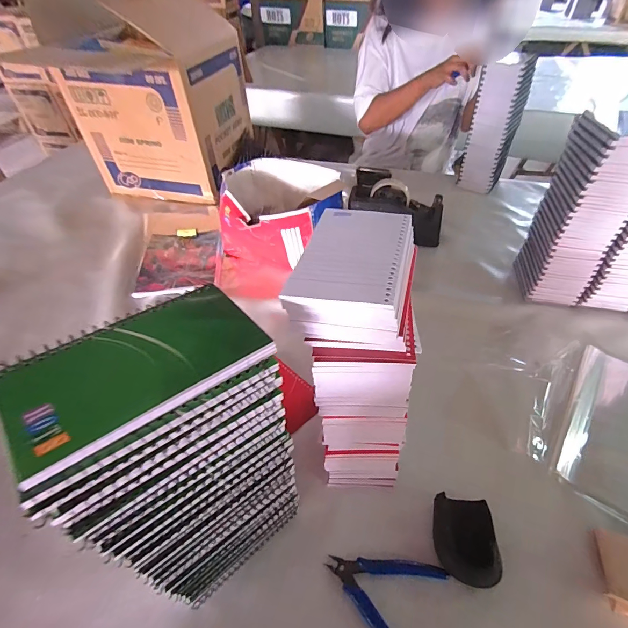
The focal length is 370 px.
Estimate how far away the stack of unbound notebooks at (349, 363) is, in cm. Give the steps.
Opposite edges: (345, 210), (356, 484)
True size ≈ 28.2 cm
Apparent size = sqrt((356 - 345)^2 + (484 - 210)^2) = 274 px
Distance from the camera = focal length * true size / apparent size = 370 * 28.2 / 274 = 38.1 cm
